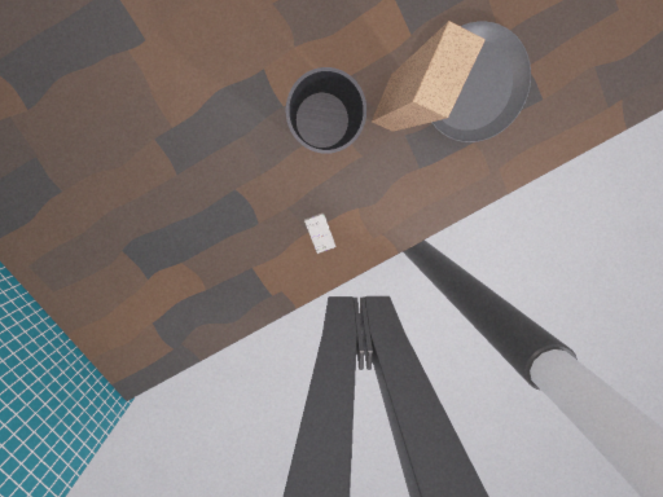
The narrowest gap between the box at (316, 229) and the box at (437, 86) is 14.2 cm.
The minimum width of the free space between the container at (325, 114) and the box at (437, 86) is 2.5 cm.
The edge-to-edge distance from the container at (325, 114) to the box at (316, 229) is 8.7 cm.
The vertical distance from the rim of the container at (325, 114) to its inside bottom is 9.8 cm.
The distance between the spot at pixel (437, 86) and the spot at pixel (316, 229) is 25.0 cm.
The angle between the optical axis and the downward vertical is 17°.
